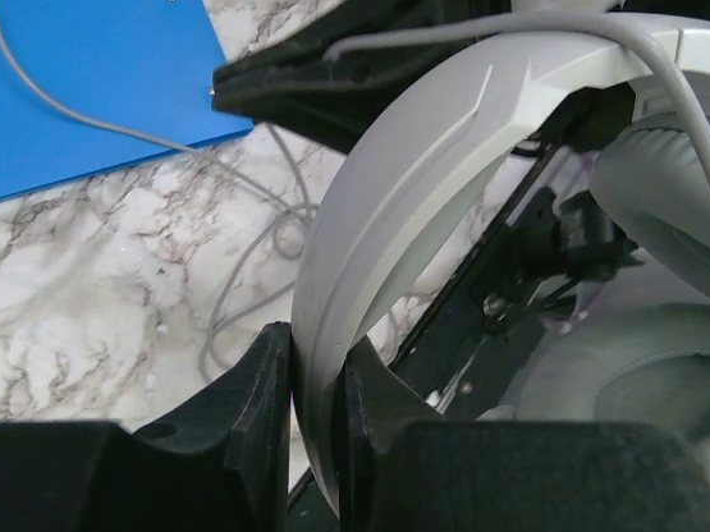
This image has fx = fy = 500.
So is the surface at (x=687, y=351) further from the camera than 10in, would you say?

No

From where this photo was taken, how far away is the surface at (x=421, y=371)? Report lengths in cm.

Roughly 51.3cm

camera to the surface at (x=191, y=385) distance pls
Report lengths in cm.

Roughly 40.4cm

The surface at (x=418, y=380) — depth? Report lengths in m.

Roughly 0.510m

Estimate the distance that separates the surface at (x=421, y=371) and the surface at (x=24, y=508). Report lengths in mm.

Roughly 500mm

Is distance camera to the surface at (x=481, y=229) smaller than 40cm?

No

